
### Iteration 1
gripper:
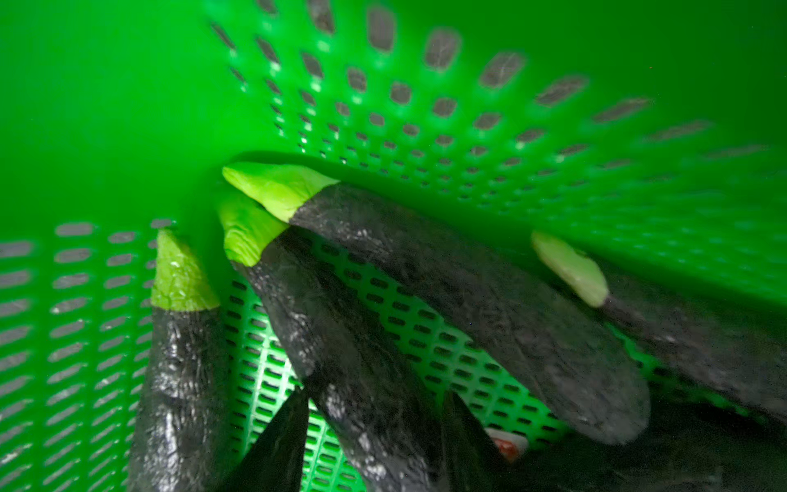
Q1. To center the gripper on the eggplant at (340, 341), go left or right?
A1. left

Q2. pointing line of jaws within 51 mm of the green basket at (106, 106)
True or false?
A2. false

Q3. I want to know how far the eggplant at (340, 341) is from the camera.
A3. 88 mm


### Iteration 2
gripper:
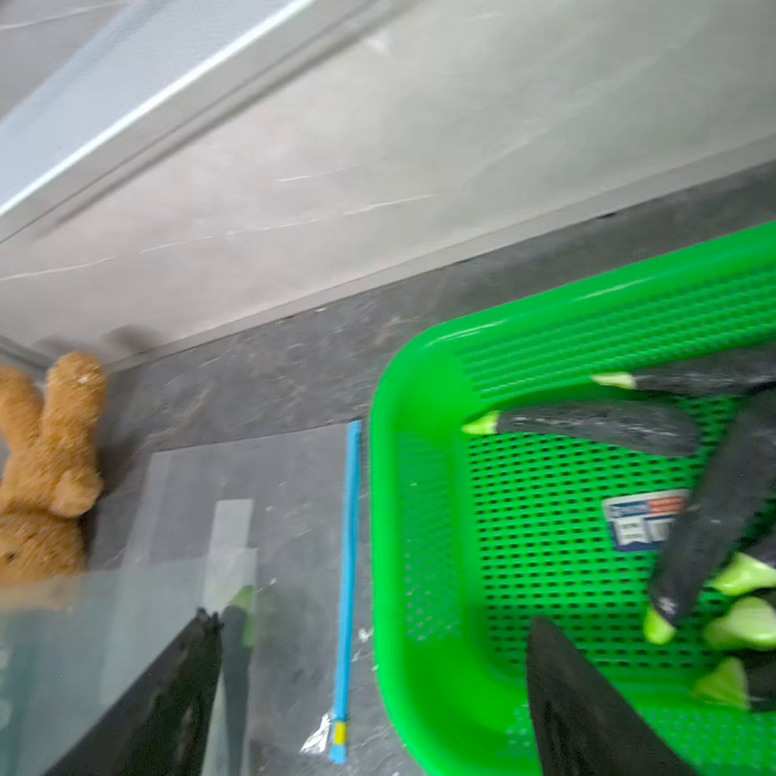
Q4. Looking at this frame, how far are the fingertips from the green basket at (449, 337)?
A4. 243 mm


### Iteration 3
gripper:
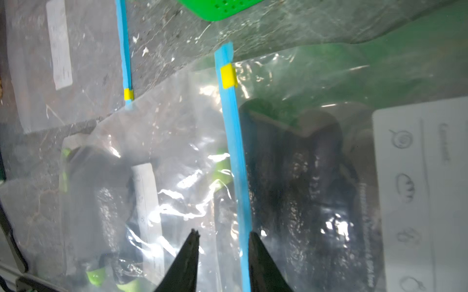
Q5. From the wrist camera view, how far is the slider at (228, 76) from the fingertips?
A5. 99 mm


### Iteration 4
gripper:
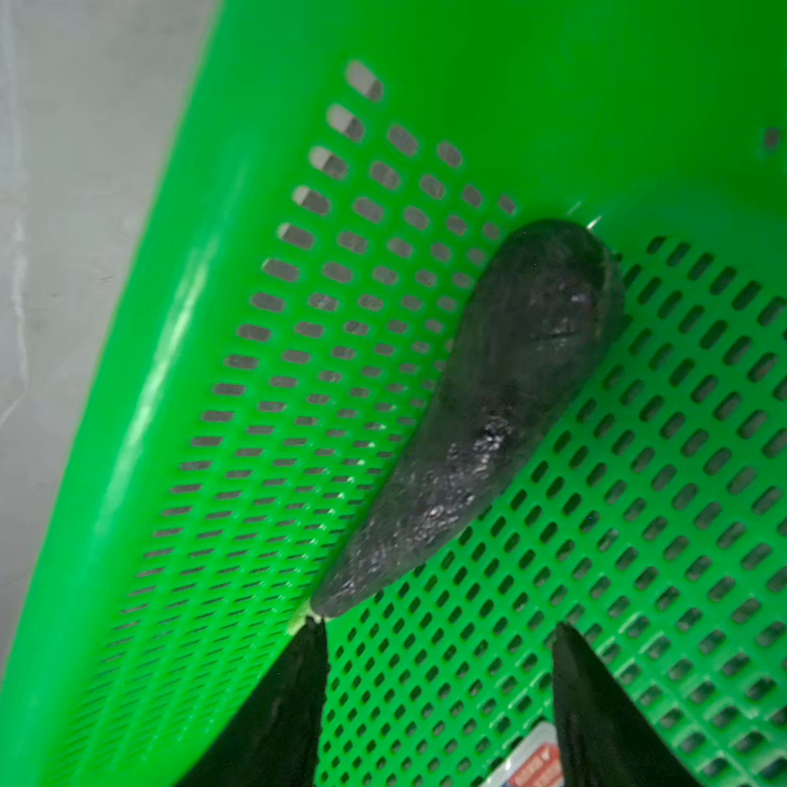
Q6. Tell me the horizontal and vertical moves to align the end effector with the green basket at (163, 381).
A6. left by 58 mm / up by 50 mm

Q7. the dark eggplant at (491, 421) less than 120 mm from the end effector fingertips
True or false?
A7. true

